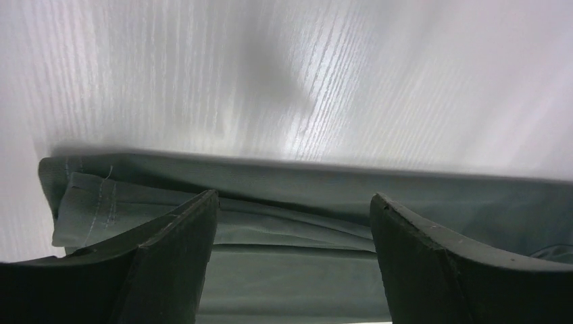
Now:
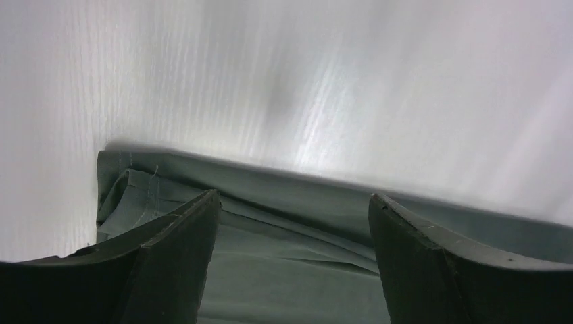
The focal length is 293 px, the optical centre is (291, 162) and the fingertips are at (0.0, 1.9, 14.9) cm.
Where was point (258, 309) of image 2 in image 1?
[255, 299]
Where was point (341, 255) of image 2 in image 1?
[341, 240]
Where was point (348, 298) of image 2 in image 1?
[350, 281]
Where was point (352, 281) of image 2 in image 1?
[354, 265]
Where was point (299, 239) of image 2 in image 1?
[292, 229]
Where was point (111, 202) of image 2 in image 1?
[60, 211]
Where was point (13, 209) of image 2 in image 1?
out of view
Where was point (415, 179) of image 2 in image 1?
[420, 157]
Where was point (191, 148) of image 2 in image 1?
[155, 145]
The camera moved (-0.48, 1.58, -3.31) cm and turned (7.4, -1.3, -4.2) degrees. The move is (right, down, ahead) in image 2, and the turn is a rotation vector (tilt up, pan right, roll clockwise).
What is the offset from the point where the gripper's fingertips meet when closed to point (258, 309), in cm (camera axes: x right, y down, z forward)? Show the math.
Same point in image 1: (255, 299)
Lens distortion: small
Corrected for the turn = (255, 299) rotated by (-7.4, 1.3, 4.2) degrees = (247, 345)
Disparity in y = 345 - 309 = 36 px
Pixels from centre = 345 - 162 = 183 px
Depth = (focal length × move down - pixels from centre × move ahead) / disparity = (293 × 1.58 - 183 × (-3.31)) / 36 = (462.94 - (-605.73)) / 36 = 1068.67 / 36 = 29.7 cm
Right of the camera ≈ -3.4 cm
Down from the camera ≈ 15.1 cm
From the fingertips = (right, down, depth) - fingertips = (-3.4, 15.1, 29.7) - (0.0, 1.9, 14.9) = (-3.4, 13.2, 14.8) cm
Between the fingers? no
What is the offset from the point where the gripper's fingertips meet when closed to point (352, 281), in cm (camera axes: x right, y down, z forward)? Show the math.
Same point in image 1: (354, 265)
Lens distortion: small
Corrected for the turn = (354, 265) rotated by (-7.4, 1.3, 4.2) degrees = (355, 315)
Disparity in y = 315 - 281 = 34 px
Pixels from centre = 315 - 162 = 153 px
Depth = (focal length × move down - pixels from centre × move ahead) / disparity = (293 × 1.58 - 153 × (-3.31)) / 34 = (462.94 - (-506.43)) / 34 = 969.37 / 34 = 28.5 cm
Right of the camera = (x - centre x) × depth / focal length = (352 - 291) × 28.5 / 293 = 5.9 cm
Down from the camera = (y - centre y) × depth / focal length = (281 - 162) × 28.5 / 293 = 11.6 cm
From the fingertips = (right, down, depth) - fingertips = (5.9, 11.6, 28.5) - (0.0, 1.9, 14.9) = (5.9, 9.7, 13.6) cm
Between the fingers? no
